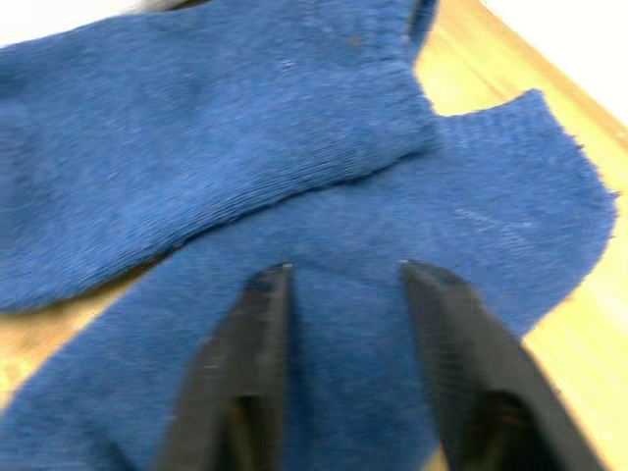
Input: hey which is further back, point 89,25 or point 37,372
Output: Point 89,25.
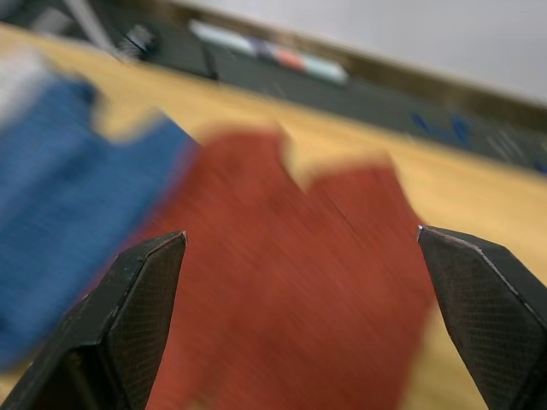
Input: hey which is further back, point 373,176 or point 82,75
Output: Point 82,75.
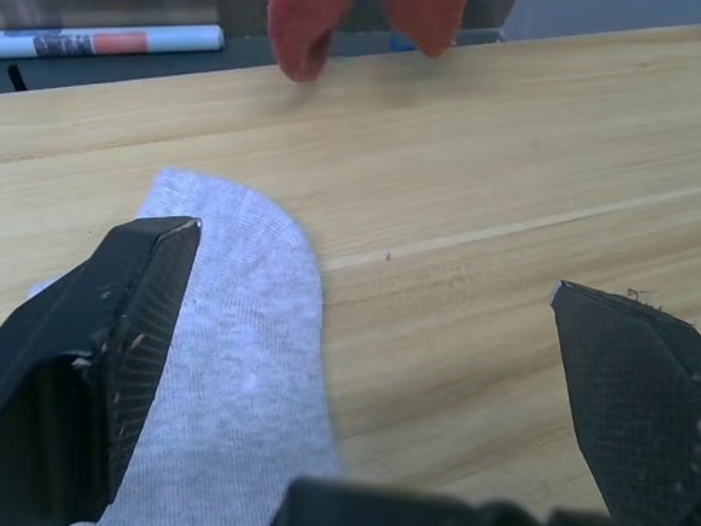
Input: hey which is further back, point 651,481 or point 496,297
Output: Point 496,297.
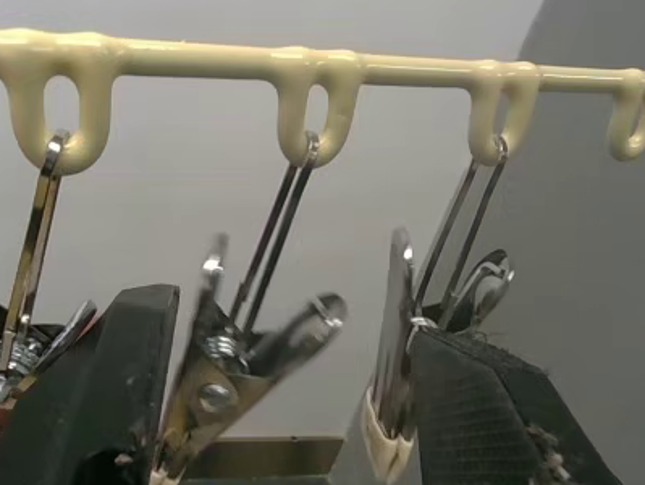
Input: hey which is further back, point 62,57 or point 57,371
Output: Point 62,57.
